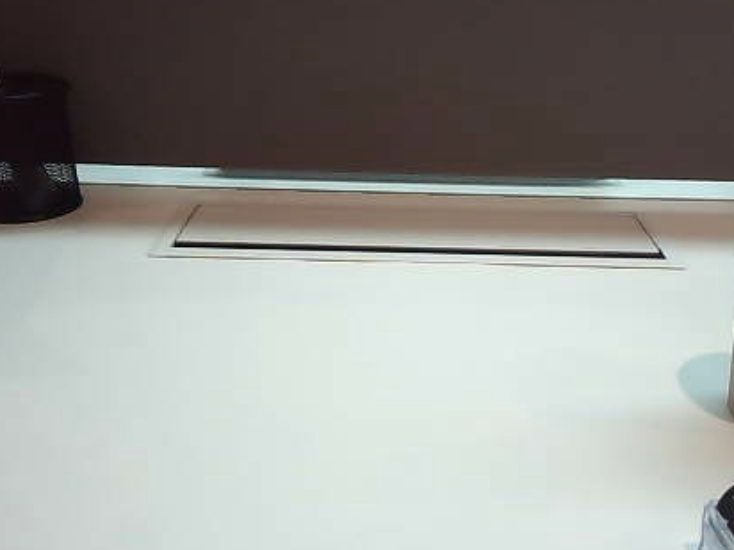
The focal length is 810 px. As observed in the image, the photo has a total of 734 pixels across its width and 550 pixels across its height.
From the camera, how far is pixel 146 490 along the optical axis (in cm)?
36.0

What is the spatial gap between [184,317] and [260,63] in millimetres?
251

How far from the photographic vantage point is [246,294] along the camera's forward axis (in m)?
0.535

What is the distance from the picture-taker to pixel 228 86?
0.671 m

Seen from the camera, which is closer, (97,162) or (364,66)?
(364,66)

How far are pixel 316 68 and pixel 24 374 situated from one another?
33.8cm

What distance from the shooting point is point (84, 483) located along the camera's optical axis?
366 mm

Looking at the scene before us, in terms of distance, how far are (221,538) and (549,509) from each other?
139mm

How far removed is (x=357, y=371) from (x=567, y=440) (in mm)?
122

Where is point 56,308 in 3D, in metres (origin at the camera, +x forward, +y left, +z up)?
(0.517, 0.192, -0.021)

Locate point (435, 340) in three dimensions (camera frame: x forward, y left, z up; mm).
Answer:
(482, -41, -40)

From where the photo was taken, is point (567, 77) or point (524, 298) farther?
point (567, 77)

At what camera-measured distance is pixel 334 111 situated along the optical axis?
676mm

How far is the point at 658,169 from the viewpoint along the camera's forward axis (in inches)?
27.08

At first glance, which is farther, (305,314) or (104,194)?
(104,194)

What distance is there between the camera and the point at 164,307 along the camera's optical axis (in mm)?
518

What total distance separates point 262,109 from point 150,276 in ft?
0.630

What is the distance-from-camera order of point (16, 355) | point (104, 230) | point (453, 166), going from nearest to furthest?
point (16, 355)
point (104, 230)
point (453, 166)

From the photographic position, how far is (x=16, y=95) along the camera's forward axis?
0.629m

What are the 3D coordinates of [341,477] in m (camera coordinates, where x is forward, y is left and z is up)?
(0.367, 0.012, -0.092)

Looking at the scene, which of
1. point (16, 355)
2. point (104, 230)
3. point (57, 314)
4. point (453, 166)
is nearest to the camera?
point (16, 355)

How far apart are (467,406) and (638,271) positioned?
226mm

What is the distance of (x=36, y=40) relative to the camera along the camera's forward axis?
661 millimetres
